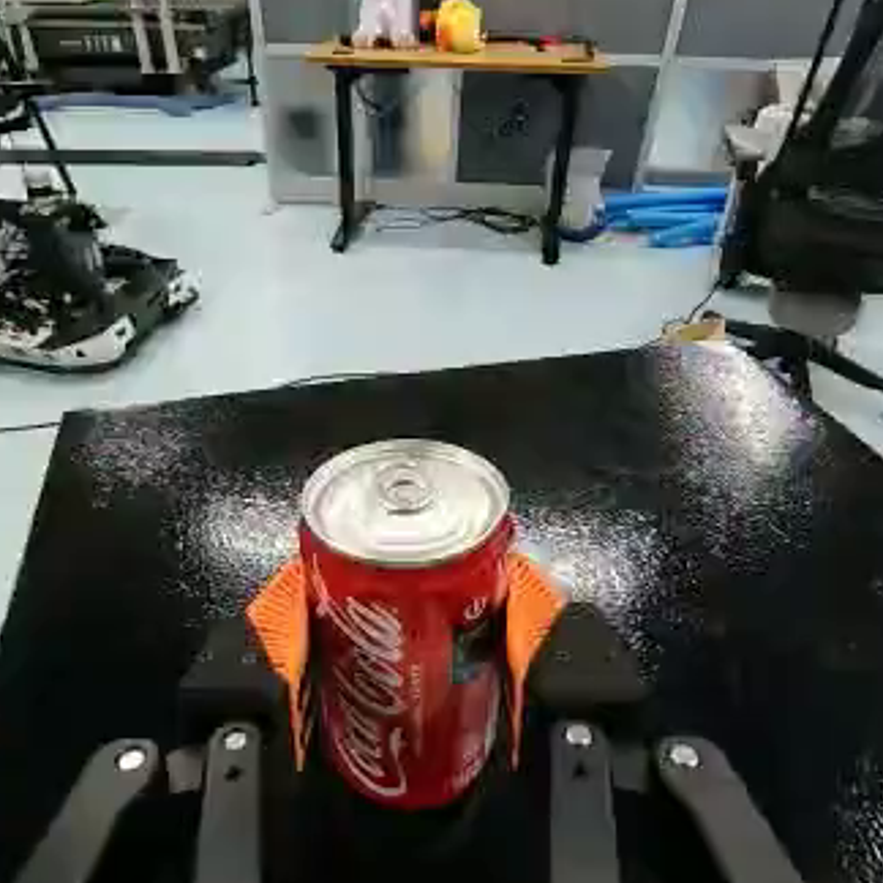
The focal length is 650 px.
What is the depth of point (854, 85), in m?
1.364
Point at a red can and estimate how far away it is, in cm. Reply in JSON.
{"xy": [410, 532], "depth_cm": 15.9}
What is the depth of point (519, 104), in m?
2.717
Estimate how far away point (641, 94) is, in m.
2.691
